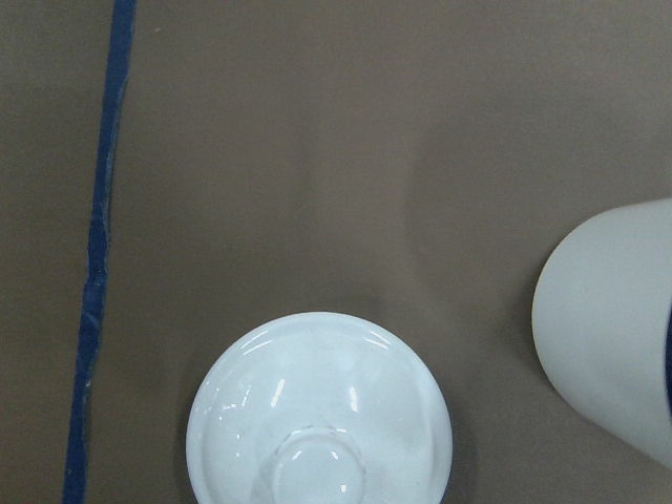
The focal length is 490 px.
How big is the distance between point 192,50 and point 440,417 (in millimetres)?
183

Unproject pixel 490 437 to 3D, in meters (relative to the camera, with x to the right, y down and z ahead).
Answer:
(0.066, 0.078, 0.210)

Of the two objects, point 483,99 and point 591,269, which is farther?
point 483,99

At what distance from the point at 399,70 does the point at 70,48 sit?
141mm

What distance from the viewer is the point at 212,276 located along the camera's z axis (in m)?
0.208

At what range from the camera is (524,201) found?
0.211 metres

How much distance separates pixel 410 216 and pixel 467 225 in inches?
0.99

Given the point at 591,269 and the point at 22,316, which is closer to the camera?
the point at 591,269

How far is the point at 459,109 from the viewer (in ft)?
0.692

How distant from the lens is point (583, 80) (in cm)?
21.2

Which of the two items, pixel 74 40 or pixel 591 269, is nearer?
pixel 591 269

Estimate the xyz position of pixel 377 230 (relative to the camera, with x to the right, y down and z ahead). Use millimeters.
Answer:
(18, -10, 210)

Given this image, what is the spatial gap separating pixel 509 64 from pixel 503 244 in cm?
7.8

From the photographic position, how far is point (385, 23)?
21.1 cm

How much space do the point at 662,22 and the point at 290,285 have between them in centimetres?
19.9

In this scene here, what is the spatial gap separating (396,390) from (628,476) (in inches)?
4.49

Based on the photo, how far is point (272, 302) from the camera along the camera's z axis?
0.684ft

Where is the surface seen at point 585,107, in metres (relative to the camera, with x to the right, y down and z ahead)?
(0.108, -0.064, 0.212)

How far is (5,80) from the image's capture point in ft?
0.682

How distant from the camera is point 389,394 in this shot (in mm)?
189

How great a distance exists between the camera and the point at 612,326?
0.510ft
